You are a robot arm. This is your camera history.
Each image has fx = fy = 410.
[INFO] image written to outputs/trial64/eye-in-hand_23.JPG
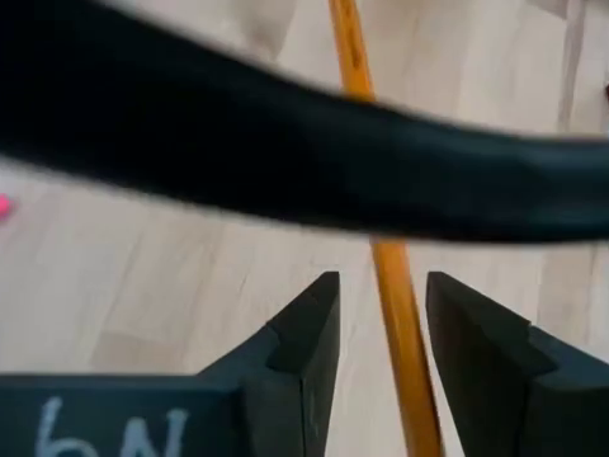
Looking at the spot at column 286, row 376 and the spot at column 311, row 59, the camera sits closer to the spot at column 286, row 376.
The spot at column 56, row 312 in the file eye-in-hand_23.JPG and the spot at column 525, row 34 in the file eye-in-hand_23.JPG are 425 millimetres apart.
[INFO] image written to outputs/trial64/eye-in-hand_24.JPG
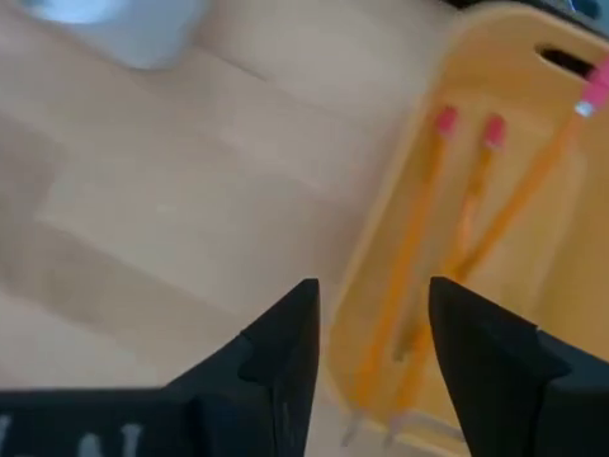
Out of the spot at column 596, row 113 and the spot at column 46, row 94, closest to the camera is the spot at column 596, row 113.
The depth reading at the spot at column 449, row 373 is 92 millimetres.
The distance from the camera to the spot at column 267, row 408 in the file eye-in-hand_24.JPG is 56 millimetres.
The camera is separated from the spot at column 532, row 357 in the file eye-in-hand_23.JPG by 63 millimetres.
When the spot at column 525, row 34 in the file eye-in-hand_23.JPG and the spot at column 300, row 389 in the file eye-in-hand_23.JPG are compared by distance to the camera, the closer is the spot at column 300, row 389 in the file eye-in-hand_23.JPG.
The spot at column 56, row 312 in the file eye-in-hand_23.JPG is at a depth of 234 millimetres.
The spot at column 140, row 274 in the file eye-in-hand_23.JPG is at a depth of 248 millimetres.
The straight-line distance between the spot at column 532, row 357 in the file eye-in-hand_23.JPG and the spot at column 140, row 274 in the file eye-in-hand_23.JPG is 226 millimetres.
